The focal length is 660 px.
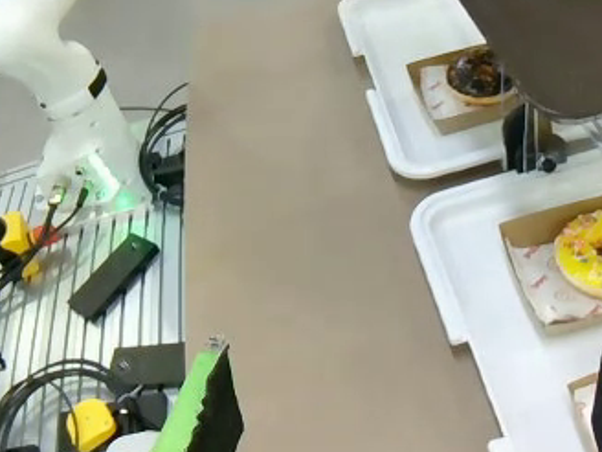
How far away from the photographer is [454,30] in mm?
919

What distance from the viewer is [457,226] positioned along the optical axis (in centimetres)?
66.4

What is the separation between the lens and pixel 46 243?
3.310 feet

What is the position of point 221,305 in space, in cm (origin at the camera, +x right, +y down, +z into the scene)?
(-8.4, 8.3, 69.1)

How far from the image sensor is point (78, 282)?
0.983 meters

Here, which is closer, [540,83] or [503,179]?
[540,83]

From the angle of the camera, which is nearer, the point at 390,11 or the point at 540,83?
the point at 540,83

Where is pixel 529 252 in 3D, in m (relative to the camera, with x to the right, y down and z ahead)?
(0.220, 0.028, 0.620)

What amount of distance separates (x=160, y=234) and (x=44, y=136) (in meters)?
1.815

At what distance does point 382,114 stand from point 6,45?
1.712 feet

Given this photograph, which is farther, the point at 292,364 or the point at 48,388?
the point at 48,388

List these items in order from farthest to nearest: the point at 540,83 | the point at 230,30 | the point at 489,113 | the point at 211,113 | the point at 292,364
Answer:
the point at 230,30 → the point at 211,113 → the point at 489,113 → the point at 292,364 → the point at 540,83

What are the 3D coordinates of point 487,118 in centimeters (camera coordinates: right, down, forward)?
(21.6, -12.5, 74.9)

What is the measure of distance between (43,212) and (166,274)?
27.6 cm

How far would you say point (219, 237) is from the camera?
0.758 m

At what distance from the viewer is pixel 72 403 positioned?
0.824 m

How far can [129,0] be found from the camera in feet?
10.899

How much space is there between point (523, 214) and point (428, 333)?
0.164m

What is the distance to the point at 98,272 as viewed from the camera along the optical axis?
3.153ft

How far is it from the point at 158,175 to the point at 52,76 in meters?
0.238

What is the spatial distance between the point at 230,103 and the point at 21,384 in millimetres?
487

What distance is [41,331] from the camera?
36.83 inches

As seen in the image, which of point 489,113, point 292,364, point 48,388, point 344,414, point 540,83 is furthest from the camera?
point 48,388
